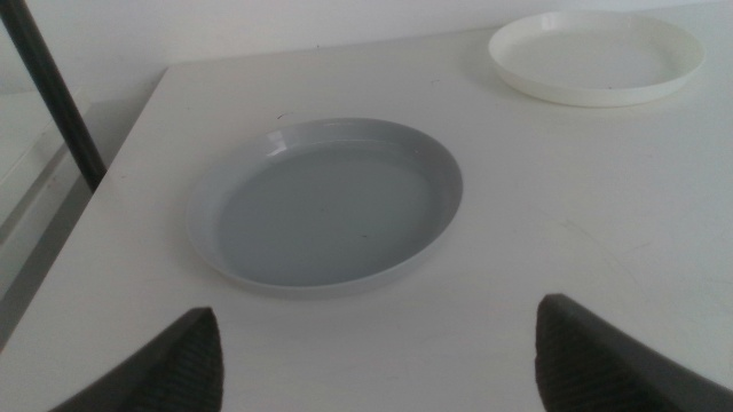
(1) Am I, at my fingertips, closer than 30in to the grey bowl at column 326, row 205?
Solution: yes
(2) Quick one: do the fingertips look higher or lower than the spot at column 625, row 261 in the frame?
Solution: lower
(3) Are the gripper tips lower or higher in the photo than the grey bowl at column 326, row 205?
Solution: lower
